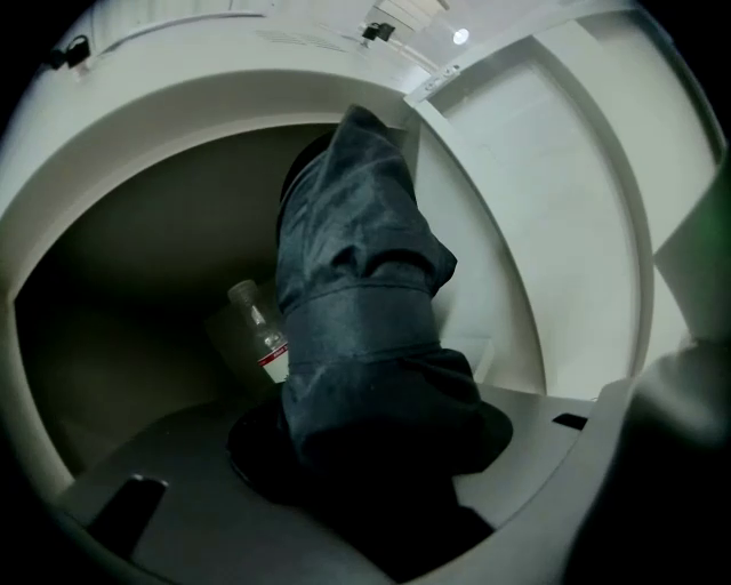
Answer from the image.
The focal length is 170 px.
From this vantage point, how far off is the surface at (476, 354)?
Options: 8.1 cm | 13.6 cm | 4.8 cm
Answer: 13.6 cm
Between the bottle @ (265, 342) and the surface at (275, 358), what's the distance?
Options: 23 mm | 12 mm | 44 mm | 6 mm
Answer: 23 mm
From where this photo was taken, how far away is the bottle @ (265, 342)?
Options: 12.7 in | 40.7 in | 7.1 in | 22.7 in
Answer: 7.1 in
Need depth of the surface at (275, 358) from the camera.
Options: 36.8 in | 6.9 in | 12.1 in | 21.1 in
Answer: 6.9 in
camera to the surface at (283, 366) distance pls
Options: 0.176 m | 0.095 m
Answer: 0.176 m
